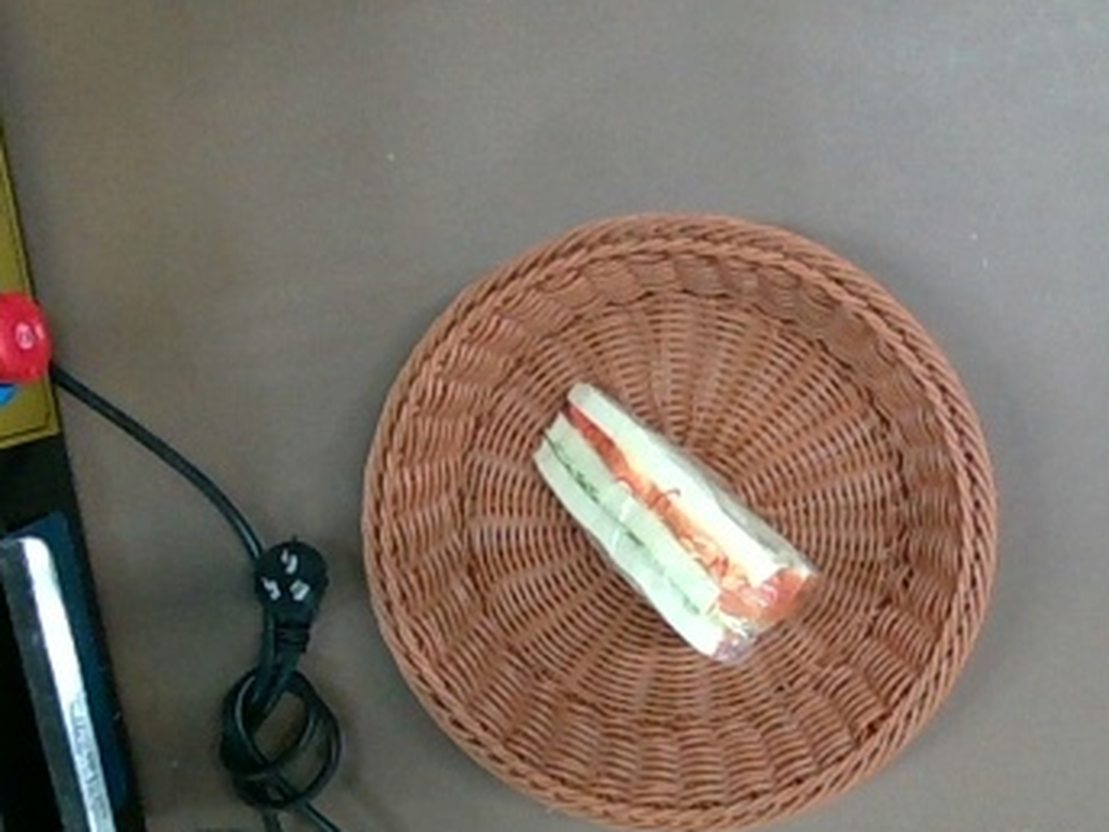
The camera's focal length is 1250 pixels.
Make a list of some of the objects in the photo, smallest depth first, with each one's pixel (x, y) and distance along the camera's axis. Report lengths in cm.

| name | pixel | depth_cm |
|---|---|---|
| wrapped sandwich | [704, 559] | 51.8 |
| round wicker basket | [765, 353] | 60.3 |

